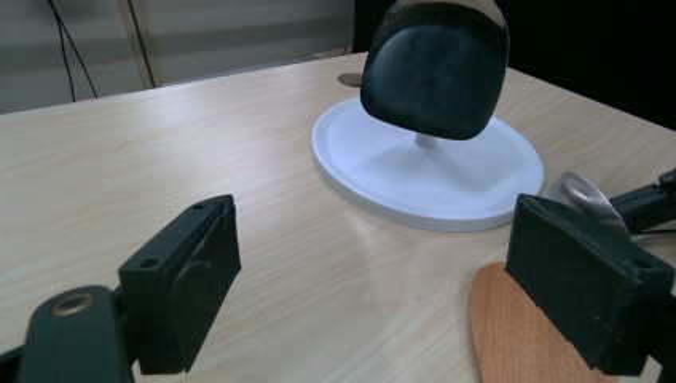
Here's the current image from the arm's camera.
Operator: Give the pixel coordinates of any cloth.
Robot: not visible
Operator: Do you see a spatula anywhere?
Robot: yes
